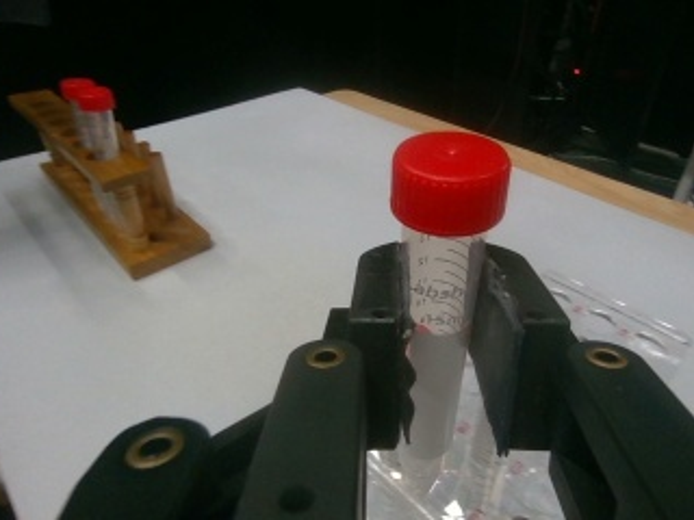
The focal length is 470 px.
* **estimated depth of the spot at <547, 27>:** 179.9 centimeters
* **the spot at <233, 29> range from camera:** 130.2 centimeters
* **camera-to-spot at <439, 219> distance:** 6.7 centimeters
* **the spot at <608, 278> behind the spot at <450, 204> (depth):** 29.4 centimeters
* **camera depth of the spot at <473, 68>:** 156.1 centimeters
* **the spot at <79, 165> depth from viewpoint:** 35.7 centimeters
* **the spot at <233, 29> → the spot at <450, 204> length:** 142.0 centimeters
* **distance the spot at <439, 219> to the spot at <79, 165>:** 36.1 centimeters
